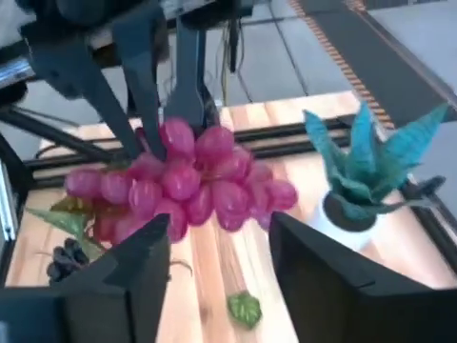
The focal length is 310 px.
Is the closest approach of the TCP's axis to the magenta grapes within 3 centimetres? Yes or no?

Yes.

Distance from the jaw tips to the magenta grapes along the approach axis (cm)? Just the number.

5.3

